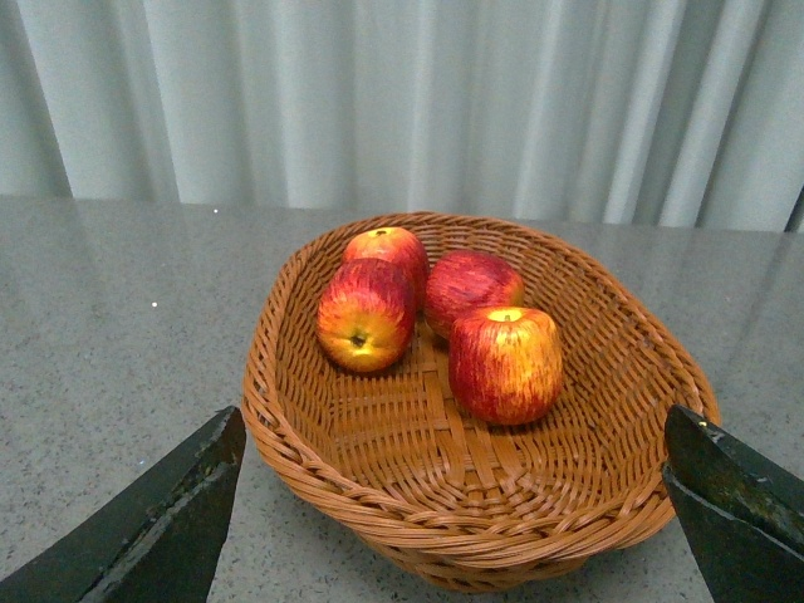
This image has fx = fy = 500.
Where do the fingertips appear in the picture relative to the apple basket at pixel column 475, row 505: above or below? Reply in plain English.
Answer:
In the picture, the fingertips are above the apple basket at pixel column 475, row 505.
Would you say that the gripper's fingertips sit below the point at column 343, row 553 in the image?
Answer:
No.
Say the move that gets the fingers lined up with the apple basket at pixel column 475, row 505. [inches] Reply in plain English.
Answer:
1.1 in to the right and 5.5 in down, then it's aligned.
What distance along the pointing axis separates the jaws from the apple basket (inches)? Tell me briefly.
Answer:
Roughly 3.5 in ahead of the tips.
